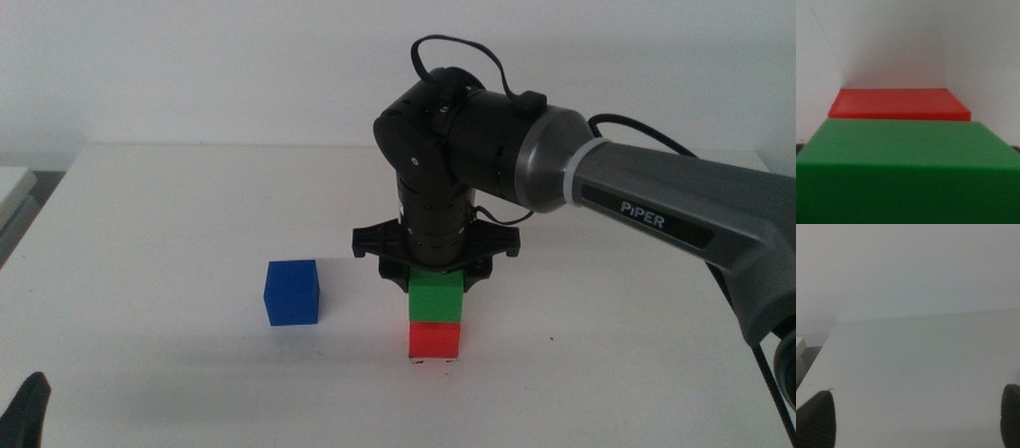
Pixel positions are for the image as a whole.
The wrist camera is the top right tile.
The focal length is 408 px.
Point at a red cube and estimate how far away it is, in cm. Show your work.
Position in the image: (901, 105)
Endpoints: (832, 104), (963, 104)
Apparent size = 963 - 832 = 131 px
Real size ≈ 5.7 cm
Depth = focal length * real size / apparent size = 408 * 5.7 / 131 = 17.8 cm
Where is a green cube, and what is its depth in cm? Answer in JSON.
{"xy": [913, 179], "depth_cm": 9.9}
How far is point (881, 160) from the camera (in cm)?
10.1
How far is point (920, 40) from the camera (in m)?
0.184
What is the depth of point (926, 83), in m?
0.188
